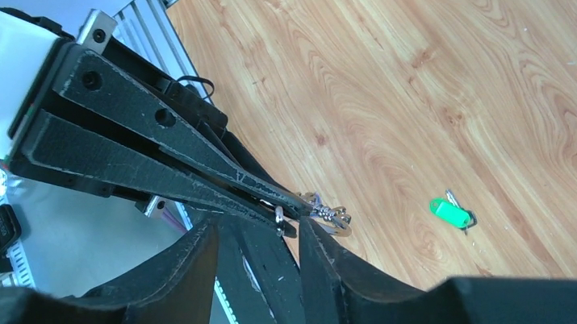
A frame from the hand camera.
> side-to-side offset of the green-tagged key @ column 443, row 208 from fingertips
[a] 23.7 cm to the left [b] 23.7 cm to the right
[b] 23.7 cm to the right
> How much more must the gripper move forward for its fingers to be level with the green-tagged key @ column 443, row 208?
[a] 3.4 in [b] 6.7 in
[b] 6.7 in
